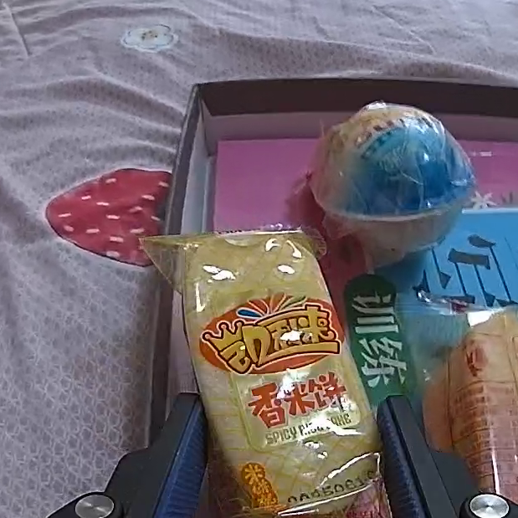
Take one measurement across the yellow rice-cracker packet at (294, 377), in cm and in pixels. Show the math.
Actual span ~ 3.8 cm
Edges: (200, 395), (355, 367)
Span in the image = sqrt((355 - 200)**2 + (395 - 367)**2) = 158 px
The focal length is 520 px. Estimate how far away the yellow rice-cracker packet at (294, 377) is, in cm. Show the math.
Distance = focal length * actual span / span in the image = 520 * 3.8 / 158 = 12.5 cm
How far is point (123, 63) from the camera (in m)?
0.276
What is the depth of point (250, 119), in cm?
22.5
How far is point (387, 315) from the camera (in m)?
0.177
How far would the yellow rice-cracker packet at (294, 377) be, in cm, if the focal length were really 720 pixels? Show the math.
Distance = focal length * actual span / span in the image = 720 * 3.8 / 158 = 17.3 cm
